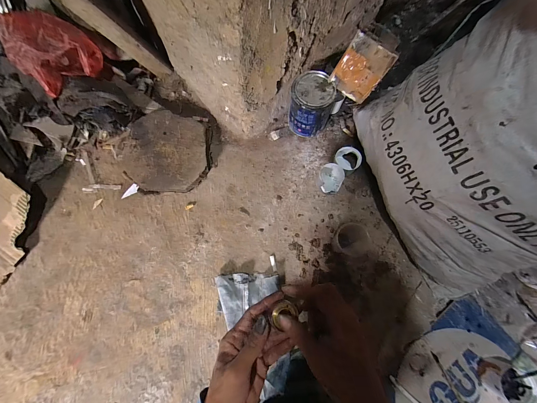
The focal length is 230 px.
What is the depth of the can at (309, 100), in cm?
60.3
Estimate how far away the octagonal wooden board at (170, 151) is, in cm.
61.1
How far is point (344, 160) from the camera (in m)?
0.586
